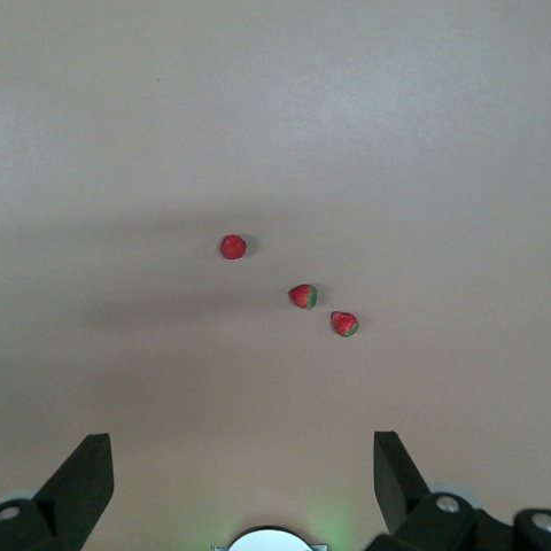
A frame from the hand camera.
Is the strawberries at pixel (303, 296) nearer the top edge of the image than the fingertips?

yes

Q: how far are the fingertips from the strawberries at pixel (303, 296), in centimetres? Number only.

42.1

